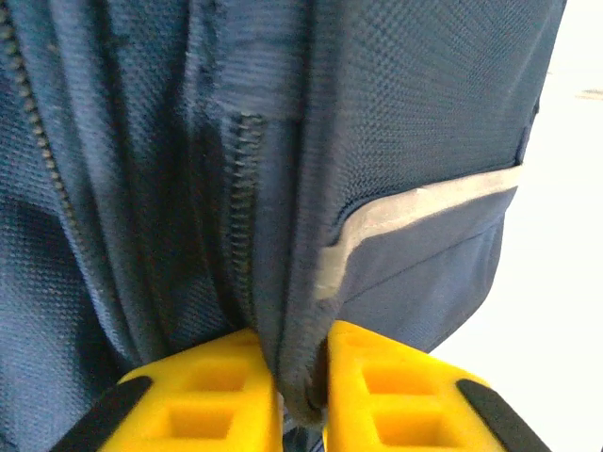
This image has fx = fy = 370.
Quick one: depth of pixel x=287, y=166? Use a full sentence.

The camera sees pixel x=287, y=166 at a depth of 65 mm.

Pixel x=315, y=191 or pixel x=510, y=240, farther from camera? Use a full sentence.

In this photo, of pixel x=315, y=191 and pixel x=510, y=240, the more distant one is pixel x=510, y=240.

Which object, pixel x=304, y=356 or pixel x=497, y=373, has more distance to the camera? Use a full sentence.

Between pixel x=304, y=356 and pixel x=497, y=373, the one lying at greater depth is pixel x=497, y=373.

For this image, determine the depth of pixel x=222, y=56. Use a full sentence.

Pixel x=222, y=56 sits 61 mm from the camera.

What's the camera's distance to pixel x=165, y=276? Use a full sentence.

In camera coordinates, pixel x=165, y=276 has a depth of 76 mm.

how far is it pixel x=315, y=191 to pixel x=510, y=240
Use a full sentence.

In the real scene, pixel x=315, y=191 and pixel x=510, y=240 are separated by 541 mm, point to point.

